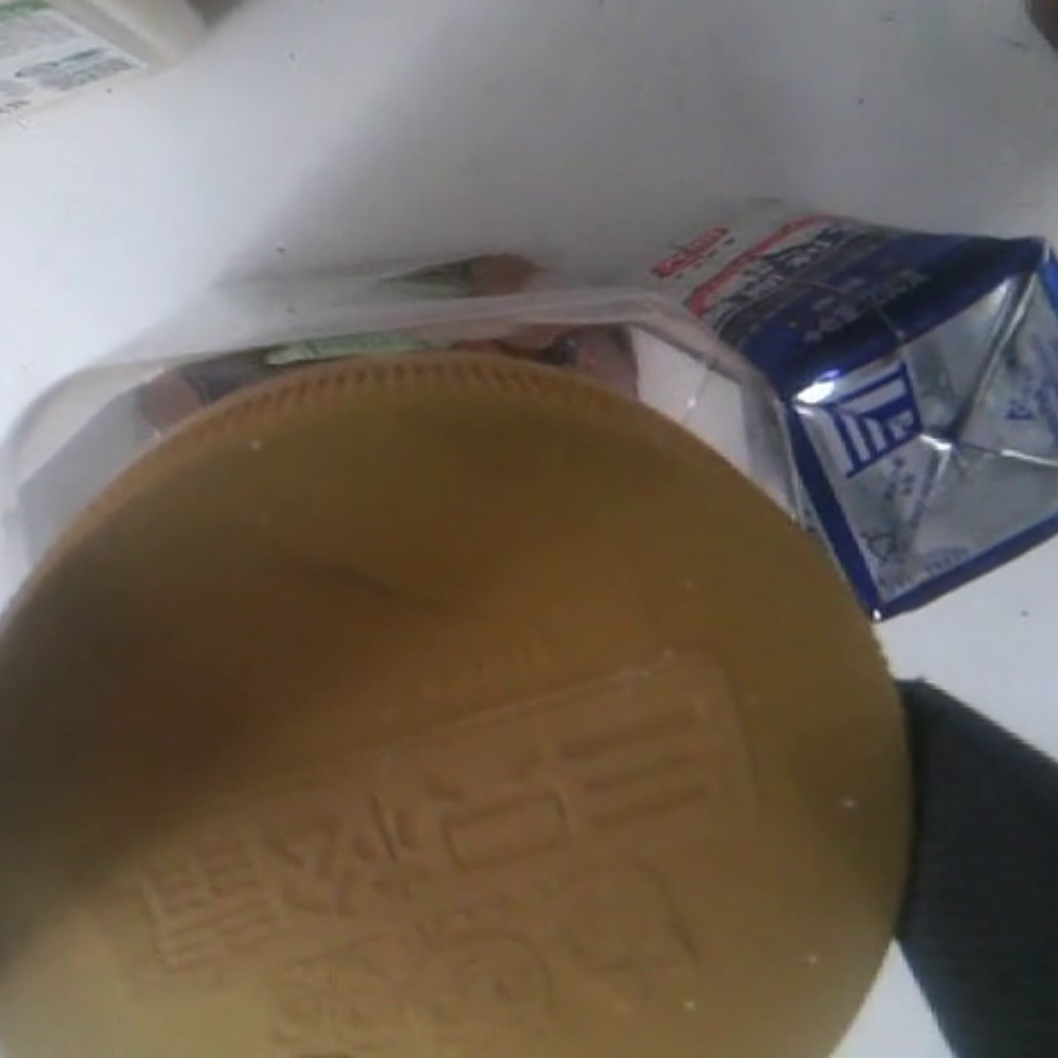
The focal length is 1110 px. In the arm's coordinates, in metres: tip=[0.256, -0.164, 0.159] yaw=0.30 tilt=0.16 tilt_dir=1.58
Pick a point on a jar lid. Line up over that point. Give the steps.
Jar lid: at (430, 717)
Spot straight below the gripper: (429, 761)
Offset right in the picture ≈ -0.002 m
Offset up in the picture ≈ 0.015 m
Picture right, in the arm's axes = (cos(yaw), sin(yaw)) = (cos(0.30), sin(0.30)) = (0.955, 0.296)
Picture up, in the arm's axes = (-sin(yaw), cos(yaw)) = (-0.296, 0.955)
Move = offset right * picture right + offset up * picture up = -0.002 * (0.955, 0.296) + 0.015 * (-0.296, 0.955) = (-0.006, 0.014) m
Goal = tip + move = (0.256, -0.164) + (-0.006, 0.014) = (0.250, -0.150) m
Length of the move = sqrt((-0.006)^2 + 0.014^2) = 0.015 m
Already lined up (within 0.02 m)? 0.015 < 0.02, so yes
